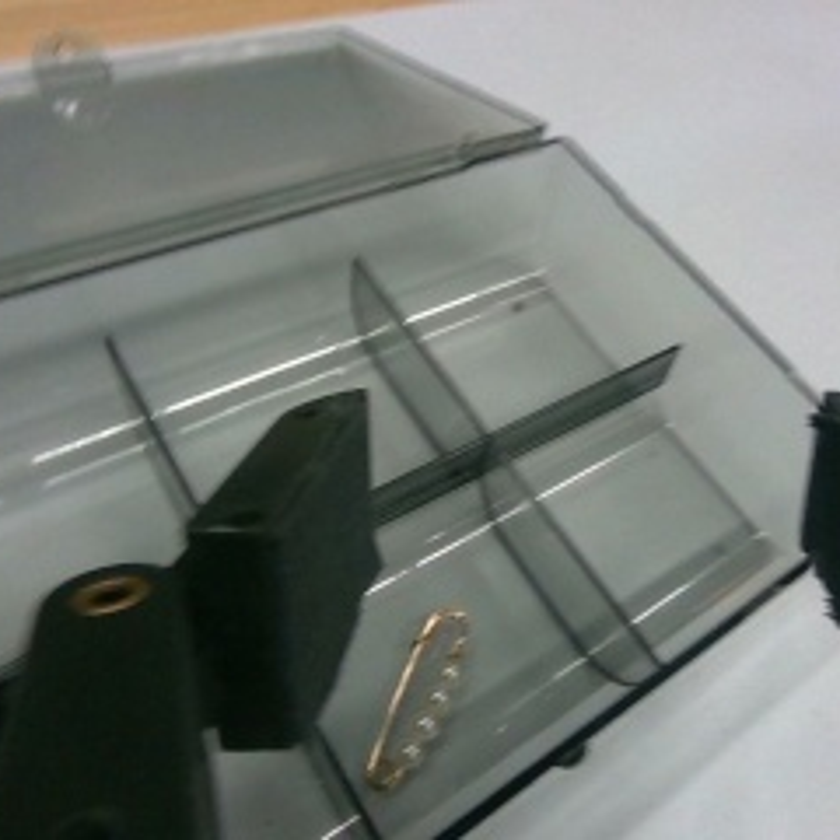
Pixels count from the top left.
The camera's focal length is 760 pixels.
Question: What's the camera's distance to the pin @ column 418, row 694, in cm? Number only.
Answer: 15.7

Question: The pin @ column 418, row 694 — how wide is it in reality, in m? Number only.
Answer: 0.012

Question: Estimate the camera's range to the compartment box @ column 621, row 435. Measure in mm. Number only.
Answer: 206

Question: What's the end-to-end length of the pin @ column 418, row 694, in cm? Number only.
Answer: 3.8

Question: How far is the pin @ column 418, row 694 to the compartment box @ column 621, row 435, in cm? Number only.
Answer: 8.7

